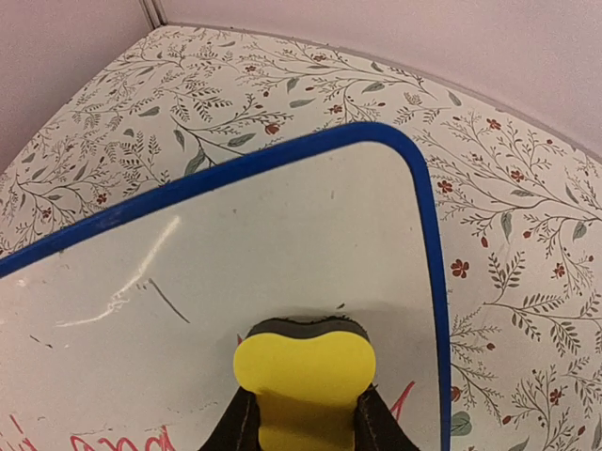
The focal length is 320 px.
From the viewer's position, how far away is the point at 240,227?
8.4 centimetres

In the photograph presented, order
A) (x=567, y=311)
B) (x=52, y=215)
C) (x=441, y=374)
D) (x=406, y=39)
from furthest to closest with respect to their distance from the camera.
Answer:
(x=406, y=39) → (x=52, y=215) → (x=567, y=311) → (x=441, y=374)

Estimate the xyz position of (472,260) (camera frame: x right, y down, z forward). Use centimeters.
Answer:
(14.2, 3.1, 24.1)

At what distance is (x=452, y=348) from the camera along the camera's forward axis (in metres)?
0.210

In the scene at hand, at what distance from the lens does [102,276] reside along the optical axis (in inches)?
3.16

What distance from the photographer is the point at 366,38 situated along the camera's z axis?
1.275 feet

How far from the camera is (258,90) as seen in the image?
1.189 feet

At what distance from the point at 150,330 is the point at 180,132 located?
0.989ft

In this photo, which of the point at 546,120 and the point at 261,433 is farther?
the point at 546,120

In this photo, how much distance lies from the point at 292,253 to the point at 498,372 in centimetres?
21.3

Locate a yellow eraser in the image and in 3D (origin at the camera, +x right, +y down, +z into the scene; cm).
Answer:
(303,367), at (0.0, 3.8, 7.9)

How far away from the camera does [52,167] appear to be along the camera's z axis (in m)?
0.339

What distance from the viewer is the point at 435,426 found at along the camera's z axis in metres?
0.117

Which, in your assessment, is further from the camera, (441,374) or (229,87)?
(229,87)

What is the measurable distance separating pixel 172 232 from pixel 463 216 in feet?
0.830

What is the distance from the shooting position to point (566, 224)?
0.811 ft

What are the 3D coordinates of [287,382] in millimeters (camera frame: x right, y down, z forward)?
(-4, 43, 79)

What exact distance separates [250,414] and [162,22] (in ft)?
2.374
